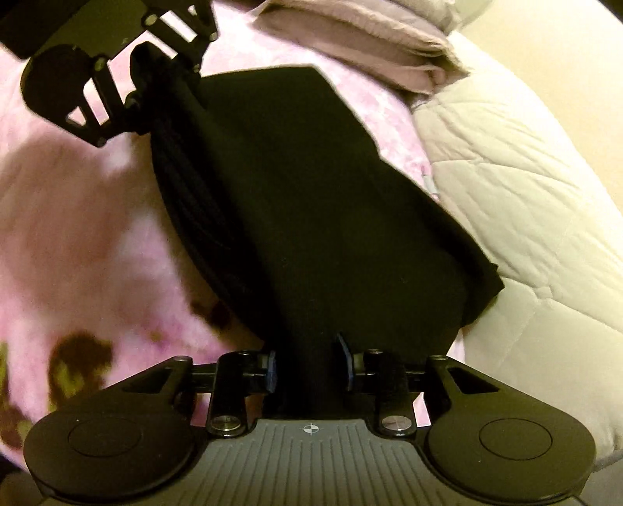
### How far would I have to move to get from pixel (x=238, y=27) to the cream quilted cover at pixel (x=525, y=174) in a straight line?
0.590 m.

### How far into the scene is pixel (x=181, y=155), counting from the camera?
0.164 m.

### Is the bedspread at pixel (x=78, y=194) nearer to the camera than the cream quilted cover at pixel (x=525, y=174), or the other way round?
The bedspread.

